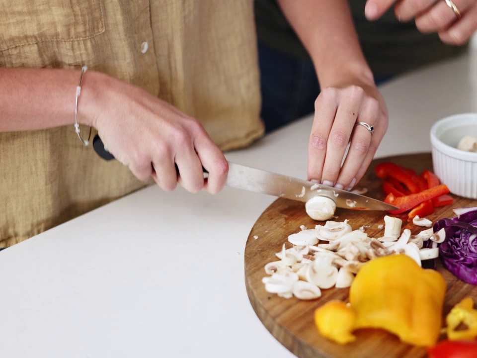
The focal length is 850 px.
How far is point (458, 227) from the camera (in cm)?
73.1
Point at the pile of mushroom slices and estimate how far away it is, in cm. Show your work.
Location: (342, 255)
Opposite edges: (263, 278), (432, 231)
Size in pixels = sqrt((432 - 263)^2 + (278 - 231)^2) = 175 px
Real size: about 14.7 cm
Depth = focal length * real size / size in pixels = 850 * 14.7 / 175 = 71.4 cm
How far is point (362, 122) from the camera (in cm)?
79.9
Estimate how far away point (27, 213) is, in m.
0.810
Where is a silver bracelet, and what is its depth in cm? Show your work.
Location: (76, 101)
Opposite edges: (82, 66), (84, 145)
Size in pixels = sqrt((84 - 82)^2 + (145 - 66)^2) = 79 px
Real size: about 6.8 cm
Depth = focal length * real size / size in pixels = 850 * 6.8 / 79 = 73.2 cm
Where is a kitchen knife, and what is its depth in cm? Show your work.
Location: (281, 186)
Opposite edges: (93, 145), (393, 209)
Size in pixels = sqrt((393 - 93)^2 + (209 - 145)^2) = 307 px
Real size: about 28.2 cm
Depth = focal length * real size / size in pixels = 850 * 28.2 / 307 = 78.1 cm
